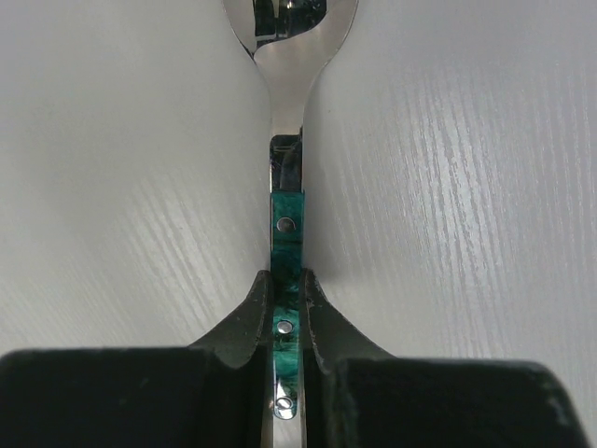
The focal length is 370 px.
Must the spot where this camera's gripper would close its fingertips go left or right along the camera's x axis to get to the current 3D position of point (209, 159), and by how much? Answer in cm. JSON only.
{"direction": "left", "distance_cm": 2.8}

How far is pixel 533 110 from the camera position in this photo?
0.115 meters

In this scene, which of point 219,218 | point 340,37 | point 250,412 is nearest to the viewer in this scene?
point 250,412

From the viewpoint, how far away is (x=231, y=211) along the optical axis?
0.454 feet

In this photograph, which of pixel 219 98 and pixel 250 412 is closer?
pixel 250 412

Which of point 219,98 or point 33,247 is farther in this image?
point 33,247

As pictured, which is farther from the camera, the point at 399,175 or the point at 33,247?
the point at 33,247

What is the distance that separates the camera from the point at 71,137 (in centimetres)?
13.3

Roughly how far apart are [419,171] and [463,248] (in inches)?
1.38

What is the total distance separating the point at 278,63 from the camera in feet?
0.369

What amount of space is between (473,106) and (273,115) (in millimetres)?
64

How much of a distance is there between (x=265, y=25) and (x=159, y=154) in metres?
0.058

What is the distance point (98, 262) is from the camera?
15.4 cm

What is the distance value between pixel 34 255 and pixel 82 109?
0.233 ft

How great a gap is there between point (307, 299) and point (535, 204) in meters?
0.087

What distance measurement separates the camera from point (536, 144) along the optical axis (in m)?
0.119

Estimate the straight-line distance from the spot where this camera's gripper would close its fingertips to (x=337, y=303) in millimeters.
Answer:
23

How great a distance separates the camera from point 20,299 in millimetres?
166

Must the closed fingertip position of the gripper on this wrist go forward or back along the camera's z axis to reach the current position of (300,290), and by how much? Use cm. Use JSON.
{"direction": "back", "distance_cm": 2.7}

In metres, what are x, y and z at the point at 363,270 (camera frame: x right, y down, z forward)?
(0.025, 0.017, 0.143)

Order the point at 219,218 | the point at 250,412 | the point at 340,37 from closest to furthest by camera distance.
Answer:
the point at 250,412, the point at 340,37, the point at 219,218

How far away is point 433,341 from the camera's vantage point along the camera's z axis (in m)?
0.153

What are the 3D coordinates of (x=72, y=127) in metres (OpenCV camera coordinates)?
(-0.082, -0.036, 0.132)

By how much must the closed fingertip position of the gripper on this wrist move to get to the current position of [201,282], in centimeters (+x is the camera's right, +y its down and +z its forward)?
(-3.7, 0.3, 0.3)

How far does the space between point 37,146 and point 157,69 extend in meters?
0.057

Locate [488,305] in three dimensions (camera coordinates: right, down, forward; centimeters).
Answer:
(7.5, 3.1, 14.4)

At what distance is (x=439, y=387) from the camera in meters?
0.032
